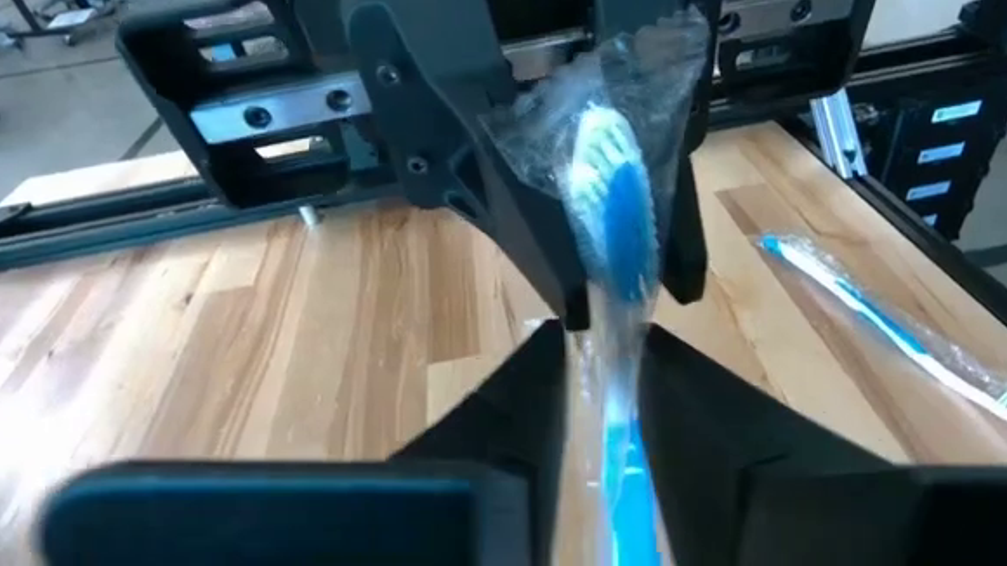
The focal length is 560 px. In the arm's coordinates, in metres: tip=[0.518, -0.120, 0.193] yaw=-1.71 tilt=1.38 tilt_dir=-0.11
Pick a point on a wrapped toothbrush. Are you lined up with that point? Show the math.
Wrapped toothbrush: at (612, 202)
Going straight down, the gripper lands at: (601, 356)
Gap right in the image ≈ 0.005 m
Gap up in the image ≈ -0.003 m
Image right, in the arm's axes = (cos(yaw), sin(yaw)) = (cos(-1.71), sin(-1.71)) = (-0.139, -0.990)
Image up, in the arm's axes = (-sin(yaw), cos(yaw)) = (0.990, -0.139)
Move = gap right * image right + gap up * image up = 0.005 * (-0.139, -0.990) + (-0.003) * (0.990, -0.139) = (-0.004, -0.005) m
Goal = tip + move = (0.518, -0.120) + (-0.004, -0.005) = (0.514, -0.125) m
Length of the move = sqrt((-0.004)^2 + (-0.005)^2) = 0.006 m
Lined up (within 0.02 m)? 0.006 < 0.02, so yes
